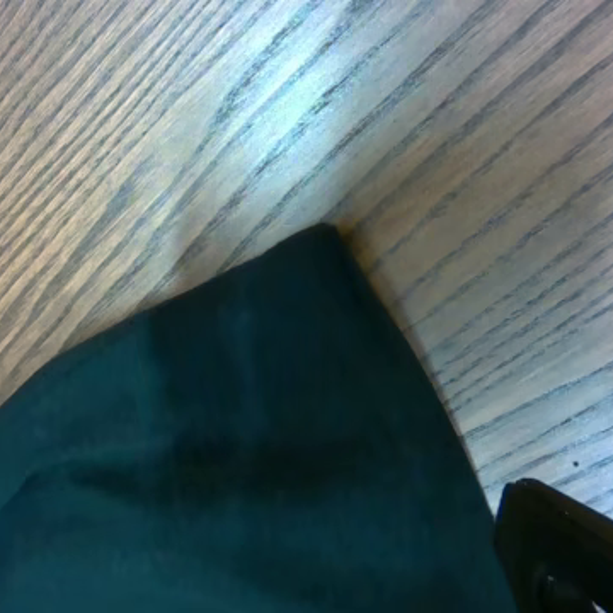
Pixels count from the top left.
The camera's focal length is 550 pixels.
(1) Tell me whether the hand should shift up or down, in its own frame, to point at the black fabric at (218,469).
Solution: Move down.
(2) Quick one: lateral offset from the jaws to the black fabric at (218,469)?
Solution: From here, 0.7 cm left.
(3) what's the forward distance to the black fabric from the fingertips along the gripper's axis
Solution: Estimated 7.3 cm.
